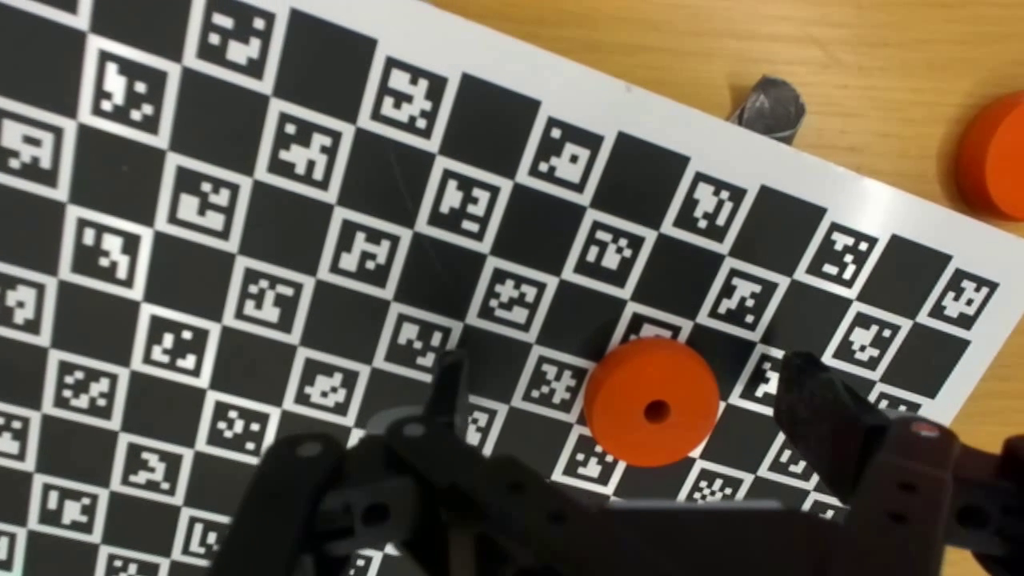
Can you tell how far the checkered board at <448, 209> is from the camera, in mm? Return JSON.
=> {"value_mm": 148}
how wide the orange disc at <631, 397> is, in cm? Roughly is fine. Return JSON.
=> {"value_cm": 4}
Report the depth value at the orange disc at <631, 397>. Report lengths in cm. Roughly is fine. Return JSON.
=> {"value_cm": 16}
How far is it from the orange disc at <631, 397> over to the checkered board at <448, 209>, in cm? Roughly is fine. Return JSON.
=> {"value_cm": 7}
